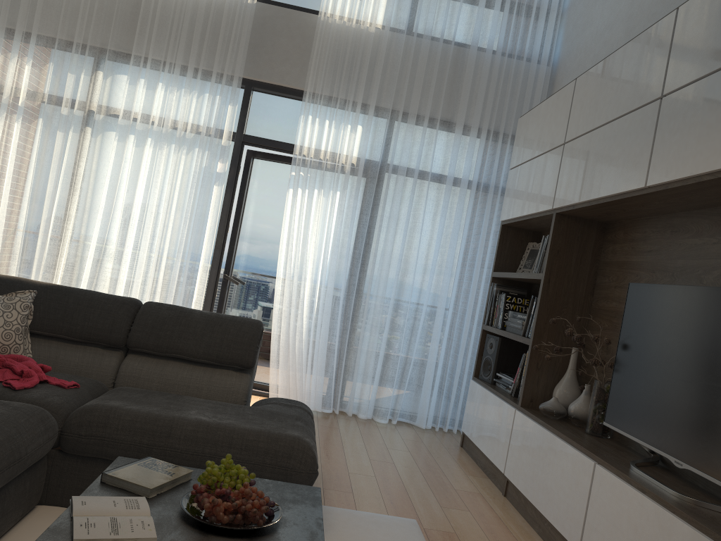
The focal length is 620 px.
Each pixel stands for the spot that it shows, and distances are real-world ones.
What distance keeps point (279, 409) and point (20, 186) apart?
121 inches

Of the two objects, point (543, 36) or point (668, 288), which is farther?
point (543, 36)

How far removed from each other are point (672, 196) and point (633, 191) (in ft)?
0.60

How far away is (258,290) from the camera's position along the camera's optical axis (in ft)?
17.2

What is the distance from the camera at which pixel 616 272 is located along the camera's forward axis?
3.44m

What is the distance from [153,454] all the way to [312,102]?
330 centimetres

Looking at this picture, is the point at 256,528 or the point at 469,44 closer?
the point at 256,528

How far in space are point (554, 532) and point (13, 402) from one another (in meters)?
2.39

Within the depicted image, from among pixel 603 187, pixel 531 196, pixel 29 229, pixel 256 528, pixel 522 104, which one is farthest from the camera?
pixel 522 104

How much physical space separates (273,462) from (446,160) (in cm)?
320

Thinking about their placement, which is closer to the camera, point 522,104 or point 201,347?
point 201,347

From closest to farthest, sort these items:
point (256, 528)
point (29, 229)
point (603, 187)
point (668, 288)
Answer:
1. point (256, 528)
2. point (668, 288)
3. point (603, 187)
4. point (29, 229)

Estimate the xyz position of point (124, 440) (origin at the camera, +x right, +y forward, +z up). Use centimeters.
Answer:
(-90, 240, -65)

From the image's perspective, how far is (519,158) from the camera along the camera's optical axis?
4.45 meters

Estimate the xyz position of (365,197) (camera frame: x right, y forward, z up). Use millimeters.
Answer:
(36, 4858, 567)

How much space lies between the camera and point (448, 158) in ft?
16.2

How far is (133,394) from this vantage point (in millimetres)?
2724

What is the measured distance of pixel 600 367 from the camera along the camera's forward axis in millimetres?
3419

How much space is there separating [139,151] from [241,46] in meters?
1.12

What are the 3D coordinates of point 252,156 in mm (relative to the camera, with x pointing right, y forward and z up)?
(-906, 5234, 959)

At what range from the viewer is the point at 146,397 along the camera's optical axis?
8.93 ft

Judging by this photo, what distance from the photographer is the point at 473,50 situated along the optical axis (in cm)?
495

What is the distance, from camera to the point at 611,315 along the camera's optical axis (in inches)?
134
